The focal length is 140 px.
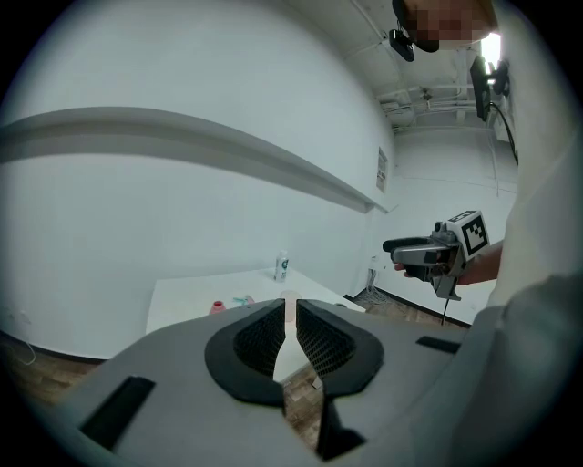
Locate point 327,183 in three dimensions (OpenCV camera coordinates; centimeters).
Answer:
(31.8, -46.0, 123.0)

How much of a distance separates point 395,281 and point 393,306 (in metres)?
0.469

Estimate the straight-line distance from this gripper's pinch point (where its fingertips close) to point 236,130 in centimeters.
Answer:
73.8

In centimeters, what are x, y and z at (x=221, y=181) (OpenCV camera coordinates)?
(-39.5, -28.4, 68.0)

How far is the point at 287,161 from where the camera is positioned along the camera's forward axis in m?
0.895

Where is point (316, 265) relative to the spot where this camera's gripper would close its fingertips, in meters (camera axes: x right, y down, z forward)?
(0.225, 0.285, 1.249)

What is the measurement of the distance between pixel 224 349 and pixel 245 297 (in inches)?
23.41

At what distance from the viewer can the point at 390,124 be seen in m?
1.870

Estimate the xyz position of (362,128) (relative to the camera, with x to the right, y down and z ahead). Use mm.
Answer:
(766, -1171, 1225)

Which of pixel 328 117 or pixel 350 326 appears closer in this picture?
pixel 350 326

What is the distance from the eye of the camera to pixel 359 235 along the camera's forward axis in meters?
1.889

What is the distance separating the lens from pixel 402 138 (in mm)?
1999

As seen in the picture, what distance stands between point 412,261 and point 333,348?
0.210m

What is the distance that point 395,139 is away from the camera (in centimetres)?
209.7

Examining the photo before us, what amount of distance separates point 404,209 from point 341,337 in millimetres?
2827

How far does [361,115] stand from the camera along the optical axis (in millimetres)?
1183

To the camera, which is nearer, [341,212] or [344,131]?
[344,131]

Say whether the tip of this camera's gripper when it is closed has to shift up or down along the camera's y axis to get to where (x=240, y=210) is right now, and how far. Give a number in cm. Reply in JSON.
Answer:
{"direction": "up", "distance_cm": 18.7}

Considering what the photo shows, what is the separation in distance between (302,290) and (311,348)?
68.2 centimetres

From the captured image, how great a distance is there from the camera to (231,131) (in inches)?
21.32

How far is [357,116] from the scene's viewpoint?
1.137m

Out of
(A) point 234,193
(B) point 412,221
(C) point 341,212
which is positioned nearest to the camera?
(A) point 234,193

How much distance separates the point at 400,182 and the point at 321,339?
2998 millimetres

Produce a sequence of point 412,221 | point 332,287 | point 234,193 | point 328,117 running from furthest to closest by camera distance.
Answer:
point 412,221 → point 332,287 → point 328,117 → point 234,193

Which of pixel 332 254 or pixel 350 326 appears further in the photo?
pixel 332 254

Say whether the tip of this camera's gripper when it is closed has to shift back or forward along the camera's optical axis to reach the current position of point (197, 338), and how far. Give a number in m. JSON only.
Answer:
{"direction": "back", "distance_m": 0.060}

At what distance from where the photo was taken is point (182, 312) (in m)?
0.387
